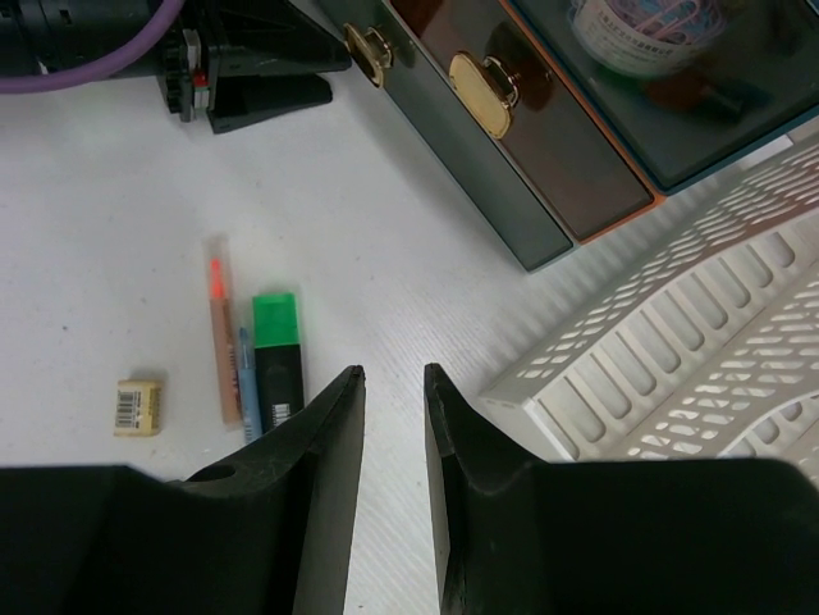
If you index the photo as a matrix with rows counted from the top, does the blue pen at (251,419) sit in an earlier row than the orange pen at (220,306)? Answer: No.
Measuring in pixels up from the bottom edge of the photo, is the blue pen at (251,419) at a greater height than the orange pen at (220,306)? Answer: No.
